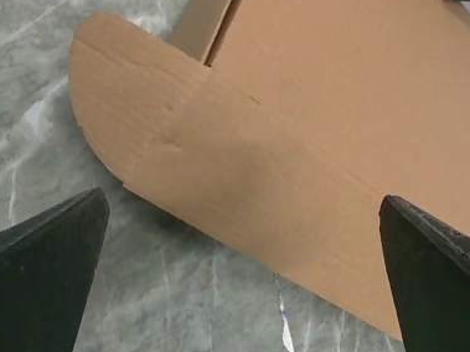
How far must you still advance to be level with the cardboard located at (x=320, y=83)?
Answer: About 95 millimeters.
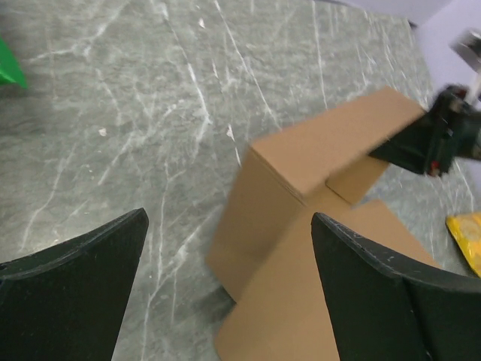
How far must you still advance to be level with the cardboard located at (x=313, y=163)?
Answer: About 63 millimeters.
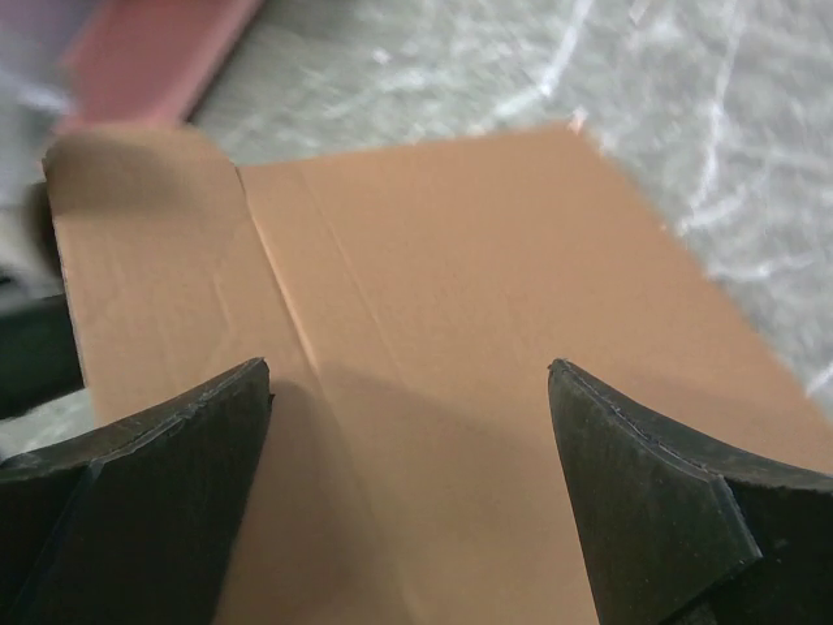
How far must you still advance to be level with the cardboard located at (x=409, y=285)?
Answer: About 59 millimeters.
